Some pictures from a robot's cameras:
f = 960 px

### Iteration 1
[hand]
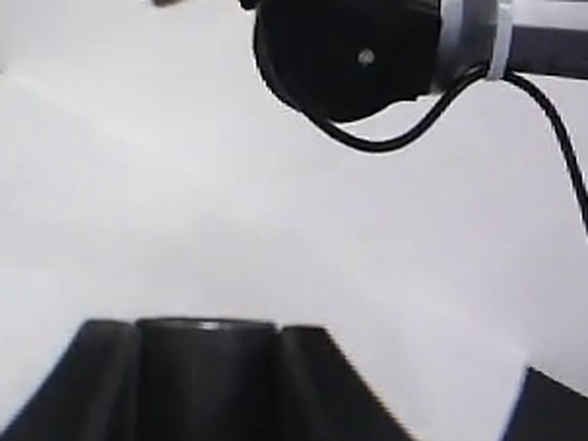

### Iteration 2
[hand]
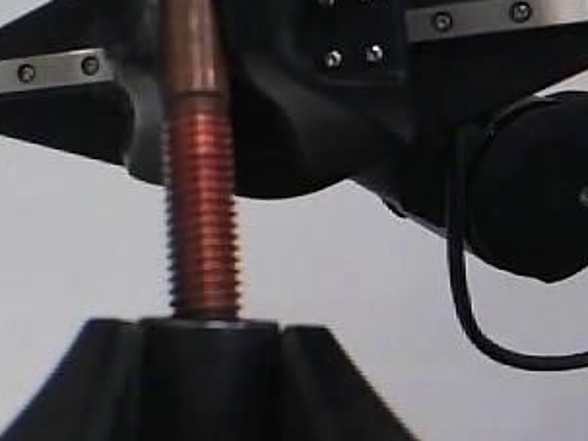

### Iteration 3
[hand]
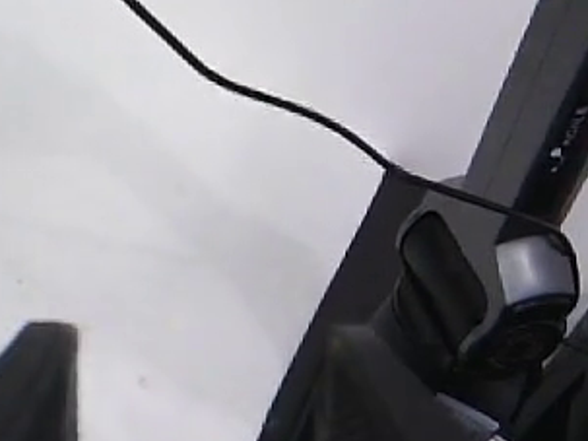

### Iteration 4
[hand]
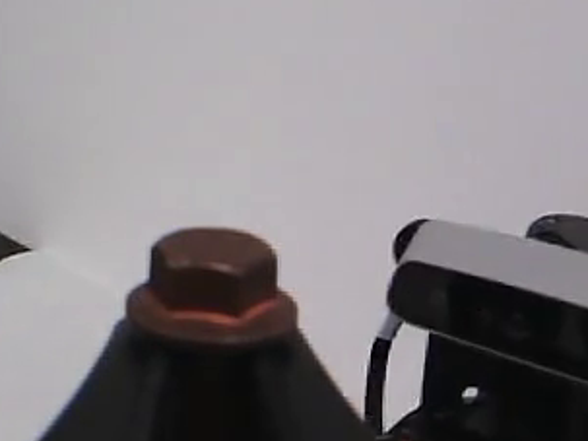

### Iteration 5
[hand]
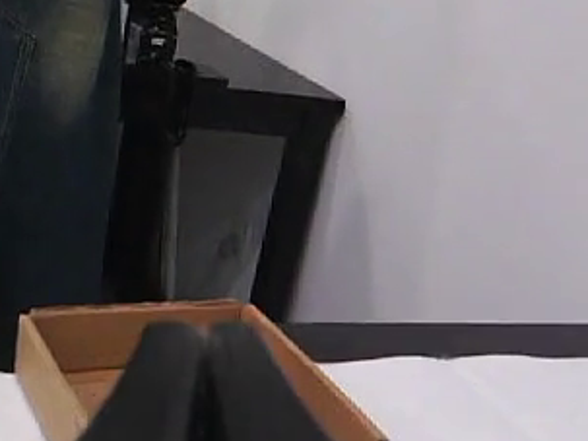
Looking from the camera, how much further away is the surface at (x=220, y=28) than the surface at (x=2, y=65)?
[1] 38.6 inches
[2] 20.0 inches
1
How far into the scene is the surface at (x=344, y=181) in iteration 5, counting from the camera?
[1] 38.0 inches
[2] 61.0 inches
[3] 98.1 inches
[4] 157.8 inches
2
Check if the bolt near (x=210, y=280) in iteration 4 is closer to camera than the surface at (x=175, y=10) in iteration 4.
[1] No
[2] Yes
2
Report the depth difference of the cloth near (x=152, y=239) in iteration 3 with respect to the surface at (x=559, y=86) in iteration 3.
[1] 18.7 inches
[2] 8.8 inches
2
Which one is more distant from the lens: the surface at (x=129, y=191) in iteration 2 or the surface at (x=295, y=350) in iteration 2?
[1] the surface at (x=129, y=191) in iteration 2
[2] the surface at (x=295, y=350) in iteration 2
1
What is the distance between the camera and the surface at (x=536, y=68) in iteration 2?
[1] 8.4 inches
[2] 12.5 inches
1
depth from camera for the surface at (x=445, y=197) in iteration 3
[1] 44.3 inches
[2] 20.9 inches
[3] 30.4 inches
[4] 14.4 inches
2
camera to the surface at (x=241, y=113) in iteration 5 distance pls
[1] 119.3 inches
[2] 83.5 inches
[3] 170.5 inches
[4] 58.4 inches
4
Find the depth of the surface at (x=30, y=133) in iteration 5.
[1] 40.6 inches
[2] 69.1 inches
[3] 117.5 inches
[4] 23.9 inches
1
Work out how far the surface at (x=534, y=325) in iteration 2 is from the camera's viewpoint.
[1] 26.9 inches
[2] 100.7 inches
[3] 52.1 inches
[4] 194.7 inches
1
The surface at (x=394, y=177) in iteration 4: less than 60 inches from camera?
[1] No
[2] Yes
2
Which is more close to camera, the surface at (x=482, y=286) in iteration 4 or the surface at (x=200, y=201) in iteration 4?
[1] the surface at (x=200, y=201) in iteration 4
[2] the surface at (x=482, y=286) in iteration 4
2
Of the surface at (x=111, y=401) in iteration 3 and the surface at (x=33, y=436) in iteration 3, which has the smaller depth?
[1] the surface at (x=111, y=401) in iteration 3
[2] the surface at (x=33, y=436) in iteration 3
2
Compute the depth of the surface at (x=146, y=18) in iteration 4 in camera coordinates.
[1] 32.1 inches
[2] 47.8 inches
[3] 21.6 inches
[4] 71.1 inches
1
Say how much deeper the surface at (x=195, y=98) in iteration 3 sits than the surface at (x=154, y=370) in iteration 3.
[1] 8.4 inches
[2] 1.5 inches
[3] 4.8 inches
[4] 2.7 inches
1
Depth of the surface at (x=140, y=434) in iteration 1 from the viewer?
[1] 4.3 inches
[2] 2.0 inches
1
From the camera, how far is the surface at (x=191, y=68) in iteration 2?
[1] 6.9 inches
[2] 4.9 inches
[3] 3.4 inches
2
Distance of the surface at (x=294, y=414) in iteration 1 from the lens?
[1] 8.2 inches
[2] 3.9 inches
2
